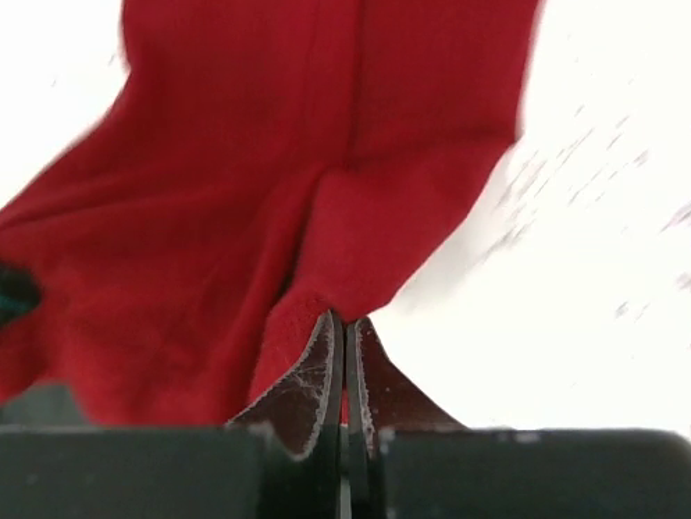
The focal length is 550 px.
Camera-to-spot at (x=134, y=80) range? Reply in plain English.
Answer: Seen from the camera, the spot at (x=134, y=80) lies at a depth of 0.267m.
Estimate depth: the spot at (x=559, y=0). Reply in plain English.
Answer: The spot at (x=559, y=0) is at a depth of 0.237m.
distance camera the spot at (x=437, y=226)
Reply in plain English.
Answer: The z-distance from the camera to the spot at (x=437, y=226) is 0.234m.
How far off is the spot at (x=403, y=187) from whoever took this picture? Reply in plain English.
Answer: The spot at (x=403, y=187) is at a depth of 0.240m.
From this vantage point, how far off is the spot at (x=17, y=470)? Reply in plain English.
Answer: Seen from the camera, the spot at (x=17, y=470) lies at a depth of 0.033m.
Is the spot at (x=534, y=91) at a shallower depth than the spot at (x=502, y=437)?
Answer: No.
